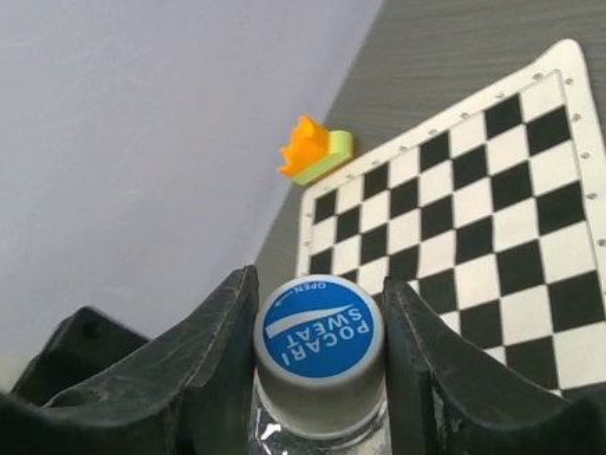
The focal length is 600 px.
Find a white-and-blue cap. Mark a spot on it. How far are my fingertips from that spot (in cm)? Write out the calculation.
Where the fingertips would meet: at (320, 291), depth ≈ 14.9 cm
White-and-blue cap: at (319, 319), depth ≈ 13.0 cm
Ahead = object depth − fingertip depth = 13.0 − 14.9 = -1.9 cm
Right of the fingertips ≈ 0.0 cm
Down from the fingertips ≈ 0.4 cm
Total distance = √(ahead² + right² + down²) = √((-1.9)² + 0.0² + 0.4²) = 1.9 cm
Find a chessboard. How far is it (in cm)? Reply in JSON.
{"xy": [470, 211], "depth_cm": 49.5}
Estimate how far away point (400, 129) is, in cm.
61.7
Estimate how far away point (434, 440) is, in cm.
7.6
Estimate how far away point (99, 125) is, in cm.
67.3
